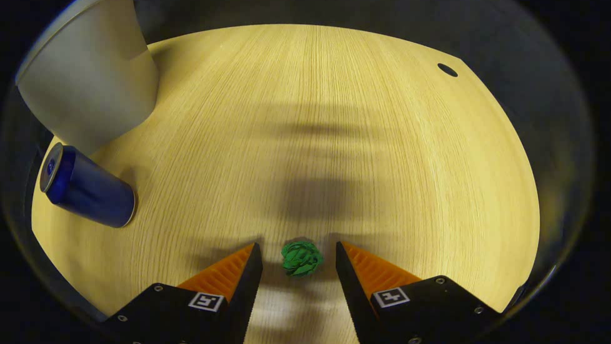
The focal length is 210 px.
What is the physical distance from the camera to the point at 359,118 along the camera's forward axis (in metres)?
0.194

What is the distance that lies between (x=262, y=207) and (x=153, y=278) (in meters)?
0.128

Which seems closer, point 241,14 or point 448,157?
point 448,157

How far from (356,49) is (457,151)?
0.235 m

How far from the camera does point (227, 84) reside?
211mm

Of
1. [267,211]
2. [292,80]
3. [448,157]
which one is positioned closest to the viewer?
[267,211]

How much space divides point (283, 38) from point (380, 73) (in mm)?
182

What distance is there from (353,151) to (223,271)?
14.8 centimetres

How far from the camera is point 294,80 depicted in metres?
0.217

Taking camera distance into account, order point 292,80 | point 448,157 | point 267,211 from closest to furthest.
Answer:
1. point 267,211
2. point 448,157
3. point 292,80

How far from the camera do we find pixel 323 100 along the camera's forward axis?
0.203 metres

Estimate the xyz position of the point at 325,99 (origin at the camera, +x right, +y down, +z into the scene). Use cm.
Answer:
(2.3, -8.9, 20.4)

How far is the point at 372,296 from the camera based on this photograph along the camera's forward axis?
0.070 m

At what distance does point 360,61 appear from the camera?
24.7cm

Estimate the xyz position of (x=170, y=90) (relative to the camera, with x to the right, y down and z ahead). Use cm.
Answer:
(-18.5, -12.6, 20.8)

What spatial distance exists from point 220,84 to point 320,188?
18.7cm

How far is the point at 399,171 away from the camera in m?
0.169

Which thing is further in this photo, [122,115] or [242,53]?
[242,53]

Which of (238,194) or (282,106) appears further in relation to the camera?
(282,106)

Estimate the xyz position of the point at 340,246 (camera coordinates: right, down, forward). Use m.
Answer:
(0.025, 0.059, 0.131)

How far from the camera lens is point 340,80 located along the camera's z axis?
8.71 inches

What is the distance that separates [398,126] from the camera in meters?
0.193

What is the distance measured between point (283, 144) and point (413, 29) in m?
0.439
